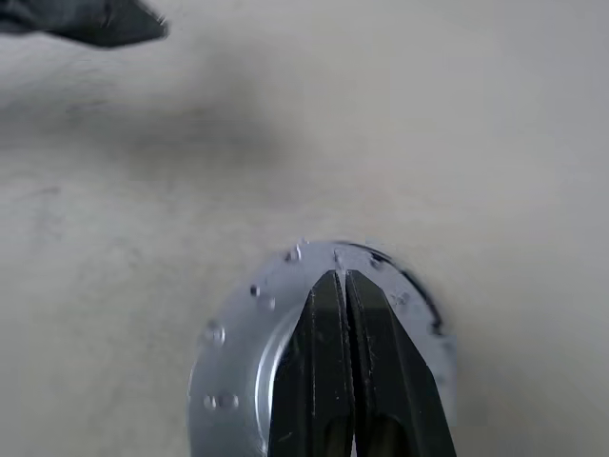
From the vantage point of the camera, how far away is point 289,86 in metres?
0.24

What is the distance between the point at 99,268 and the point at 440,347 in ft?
0.52

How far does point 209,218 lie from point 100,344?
75mm

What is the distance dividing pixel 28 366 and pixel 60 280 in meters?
0.04

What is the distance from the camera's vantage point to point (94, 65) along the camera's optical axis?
25.8 centimetres

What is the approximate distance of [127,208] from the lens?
0.20 metres

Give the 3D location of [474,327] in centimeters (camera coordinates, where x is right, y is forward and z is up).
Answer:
(7.5, 16.0, -4.2)

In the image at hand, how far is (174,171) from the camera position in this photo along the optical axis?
210mm

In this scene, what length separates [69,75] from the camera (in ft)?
0.83

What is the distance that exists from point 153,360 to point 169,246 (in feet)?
0.18

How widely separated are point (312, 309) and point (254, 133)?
164 millimetres

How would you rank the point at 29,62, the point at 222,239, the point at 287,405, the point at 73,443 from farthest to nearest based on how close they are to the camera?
the point at 29,62
the point at 222,239
the point at 73,443
the point at 287,405

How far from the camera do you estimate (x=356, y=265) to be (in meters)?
0.15

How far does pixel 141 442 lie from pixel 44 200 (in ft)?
0.46

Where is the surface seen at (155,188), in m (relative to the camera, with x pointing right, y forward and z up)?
(-0.078, 0.204, 0.022)

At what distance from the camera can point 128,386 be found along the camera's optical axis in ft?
0.50

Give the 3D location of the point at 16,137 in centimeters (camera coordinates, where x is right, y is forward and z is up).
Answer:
(-17.3, 22.8, 5.5)

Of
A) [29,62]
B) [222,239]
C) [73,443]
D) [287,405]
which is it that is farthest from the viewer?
[29,62]

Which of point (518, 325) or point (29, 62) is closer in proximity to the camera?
point (518, 325)

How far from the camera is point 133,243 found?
187mm

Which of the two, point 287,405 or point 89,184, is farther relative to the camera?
point 89,184

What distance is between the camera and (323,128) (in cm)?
22.3

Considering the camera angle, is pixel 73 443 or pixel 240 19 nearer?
pixel 73 443
